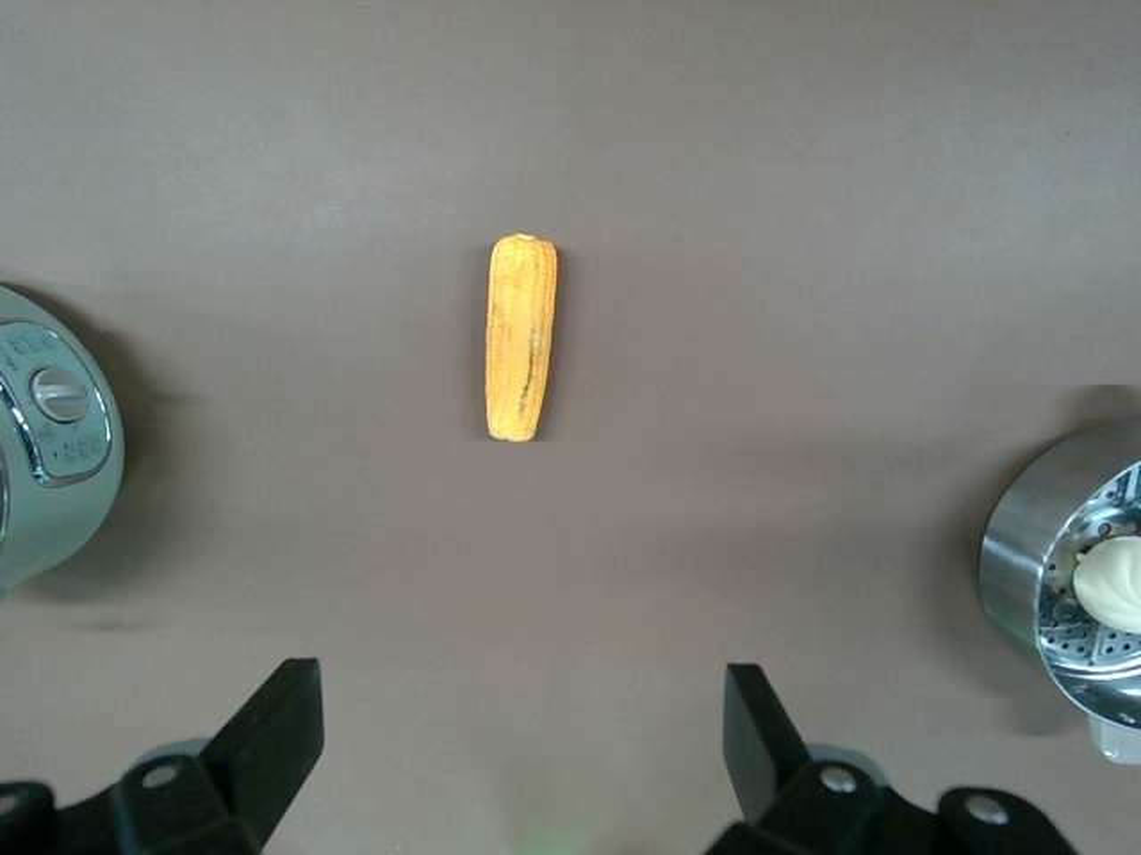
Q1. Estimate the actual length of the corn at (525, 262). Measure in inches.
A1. It comes to about 6.0 inches.

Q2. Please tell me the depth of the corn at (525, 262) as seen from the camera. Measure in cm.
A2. The corn at (525, 262) sits about 49.4 centimeters away.

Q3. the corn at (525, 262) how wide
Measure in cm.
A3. Roughly 4.6 centimeters.

